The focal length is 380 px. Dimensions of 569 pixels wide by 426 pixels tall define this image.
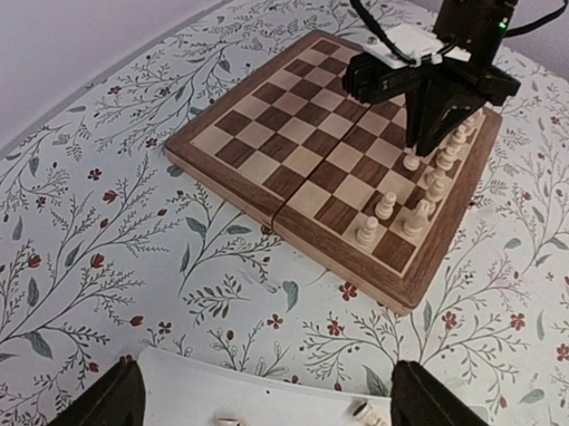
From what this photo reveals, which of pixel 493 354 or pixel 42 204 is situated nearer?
pixel 493 354

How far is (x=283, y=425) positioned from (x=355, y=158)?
0.250 meters

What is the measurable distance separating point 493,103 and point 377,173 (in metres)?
0.131

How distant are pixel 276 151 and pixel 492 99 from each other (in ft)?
0.678

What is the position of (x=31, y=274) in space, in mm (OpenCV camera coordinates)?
(-249, 65, 317)

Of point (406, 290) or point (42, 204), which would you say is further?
point (42, 204)

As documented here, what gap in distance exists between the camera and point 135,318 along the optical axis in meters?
0.303

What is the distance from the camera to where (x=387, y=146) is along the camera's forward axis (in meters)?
0.377

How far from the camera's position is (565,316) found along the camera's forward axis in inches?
11.94

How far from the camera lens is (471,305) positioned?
12.39 inches

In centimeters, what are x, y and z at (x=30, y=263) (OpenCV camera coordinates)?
(-25.5, 5.5, 32.3)

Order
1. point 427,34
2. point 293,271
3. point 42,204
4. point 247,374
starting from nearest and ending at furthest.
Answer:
1. point 427,34
2. point 247,374
3. point 293,271
4. point 42,204

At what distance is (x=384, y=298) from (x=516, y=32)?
0.268m

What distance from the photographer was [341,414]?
10.45 inches

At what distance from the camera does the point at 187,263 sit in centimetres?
33.2

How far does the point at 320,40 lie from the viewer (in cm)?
48.0

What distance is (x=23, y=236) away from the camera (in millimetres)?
338
